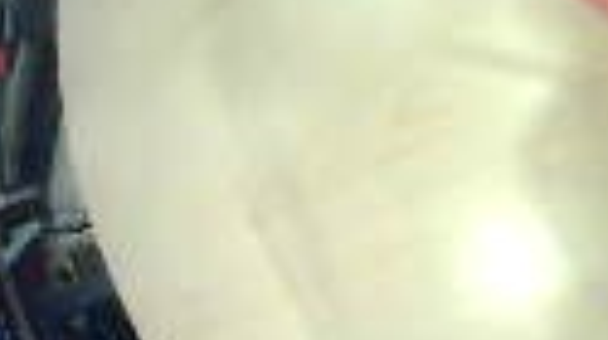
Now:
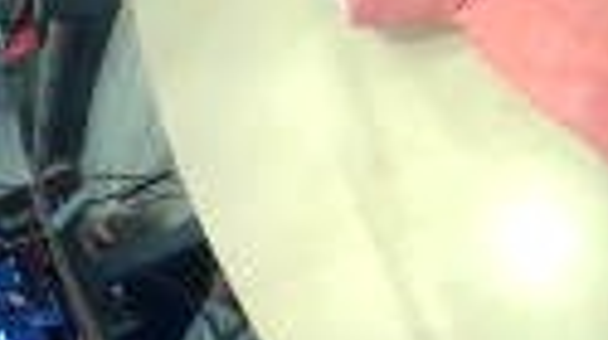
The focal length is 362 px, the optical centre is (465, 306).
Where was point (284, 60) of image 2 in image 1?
[175, 92]
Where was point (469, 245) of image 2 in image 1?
[381, 322]
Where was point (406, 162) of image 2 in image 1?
[297, 214]
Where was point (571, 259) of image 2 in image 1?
out of view
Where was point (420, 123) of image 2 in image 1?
[310, 163]
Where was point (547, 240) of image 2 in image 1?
[480, 319]
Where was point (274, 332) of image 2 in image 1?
out of view
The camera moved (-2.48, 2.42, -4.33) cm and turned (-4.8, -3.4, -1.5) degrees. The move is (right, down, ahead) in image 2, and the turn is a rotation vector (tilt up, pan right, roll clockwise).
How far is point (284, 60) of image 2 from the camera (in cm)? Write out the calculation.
Same point in image 1: (175, 92)
Lens distortion: too large to triangulate
Depth ≈ 16.9 cm
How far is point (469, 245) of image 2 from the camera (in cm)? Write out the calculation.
Same point in image 1: (381, 322)
Lens distortion: small
Without the rotation = (381, 322) rotated by (4.8, 3.4, 1.5) degrees = (403, 290)
Shift in x = 403 − 469 = -66 px
Pixels from centre = 403 − 465 = -62 px
Depth = (focal length × move right − pixels from centre × move ahead) / shift = (362 × (-2.48) − (-62) × (-4.33)) / (-66) = (-897.76 − 268.46) / (-66) = -1166.22 / (-66) = 17.7 cm
